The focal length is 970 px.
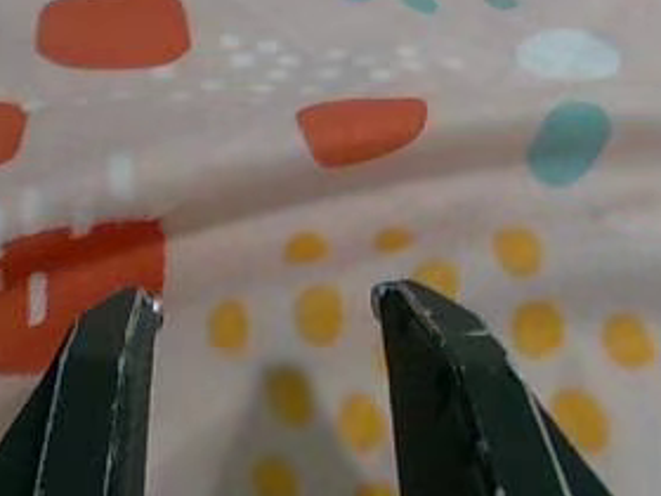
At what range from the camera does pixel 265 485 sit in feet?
0.42

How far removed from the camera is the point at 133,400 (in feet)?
0.30

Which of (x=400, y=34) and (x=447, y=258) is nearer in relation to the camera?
(x=447, y=258)

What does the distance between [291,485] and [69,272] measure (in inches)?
1.70

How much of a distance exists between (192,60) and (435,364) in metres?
0.09

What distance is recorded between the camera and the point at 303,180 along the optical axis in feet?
0.47

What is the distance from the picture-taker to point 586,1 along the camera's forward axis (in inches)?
7.60

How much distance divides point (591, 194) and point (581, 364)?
1.08 inches

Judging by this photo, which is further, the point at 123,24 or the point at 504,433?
the point at 123,24

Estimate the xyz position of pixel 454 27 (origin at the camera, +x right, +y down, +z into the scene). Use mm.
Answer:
(22, -41, 182)

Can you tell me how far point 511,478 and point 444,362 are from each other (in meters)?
0.01

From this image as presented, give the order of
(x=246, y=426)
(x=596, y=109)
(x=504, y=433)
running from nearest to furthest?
1. (x=504, y=433)
2. (x=246, y=426)
3. (x=596, y=109)

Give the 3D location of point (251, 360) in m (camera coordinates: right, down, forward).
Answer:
(-0.011, 0.015, 0.138)

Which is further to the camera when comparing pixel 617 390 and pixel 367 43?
pixel 367 43

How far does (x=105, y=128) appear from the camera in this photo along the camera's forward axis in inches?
5.80

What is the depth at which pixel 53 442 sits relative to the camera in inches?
3.18

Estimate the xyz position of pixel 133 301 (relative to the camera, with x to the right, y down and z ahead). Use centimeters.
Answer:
(-2.2, 0.6, 10.9)

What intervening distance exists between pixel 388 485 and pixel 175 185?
49mm

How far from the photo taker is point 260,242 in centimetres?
14.3

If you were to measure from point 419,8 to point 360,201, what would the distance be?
55 millimetres

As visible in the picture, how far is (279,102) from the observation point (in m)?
0.15

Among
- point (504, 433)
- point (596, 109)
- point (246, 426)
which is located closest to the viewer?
point (504, 433)

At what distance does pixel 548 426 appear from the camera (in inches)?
3.48
